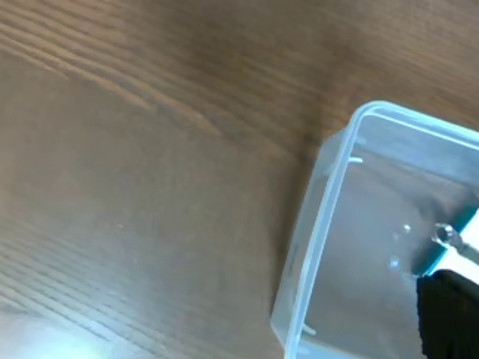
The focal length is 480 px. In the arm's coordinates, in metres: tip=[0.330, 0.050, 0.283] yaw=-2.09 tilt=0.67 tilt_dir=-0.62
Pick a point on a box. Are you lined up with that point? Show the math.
Box: pixel (408, 167)
Going straight down, the gripper lands at: (159, 242)
Offset right in the picture ≈ 0.208 m
Offset up in the picture ≈ 0.061 m
Picture right, in the arm's axes = (cos(yaw), sin(yaw)) = (cos(-2.09), sin(-2.09)) = (-0.496, -0.868)
Picture up, in the arm's axes = (-sin(yaw), cos(yaw)) = (0.868, -0.496)
Move = offset right * picture right + offset up * picture up = 0.208 * (-0.496, -0.868) + 0.061 * (0.868, -0.496) = (-0.050, -0.211) m
New position = tip + move = (0.330, 0.050) + (-0.050, -0.211) = (0.280, -0.161) m
Distance to move = sqrt((-0.050)^2 + (-0.211)^2) = 0.217 m
Lined up (within 0.02 m)? 0.217 >= 0.02, so no
